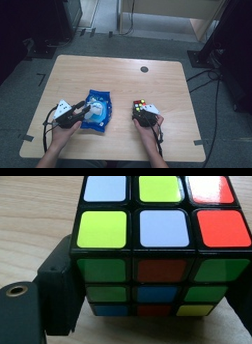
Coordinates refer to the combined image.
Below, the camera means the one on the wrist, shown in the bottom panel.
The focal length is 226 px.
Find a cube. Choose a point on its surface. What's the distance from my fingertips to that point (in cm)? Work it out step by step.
Where the fingertips would meet: pixel (151, 250), depth ≈ 11.2 cm
Cube: pixel (159, 193), depth ≈ 7.1 cm
Ahead = object depth - fingertip depth = 7.1 - 11.2 = -4.1 cm
Right of the fingertips ≈ -0.1 cm
Down from the fingertips ≈ -2.1 cm
Total distance = sqrt(ahead^2 + right^2 + down^2) = sqrt((-4.1)^2 + (-0.1)^2 + (-2.1)^2) = 4.6 cm
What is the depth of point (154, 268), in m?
0.07
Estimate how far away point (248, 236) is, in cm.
6.2
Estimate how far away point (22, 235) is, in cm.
14.5
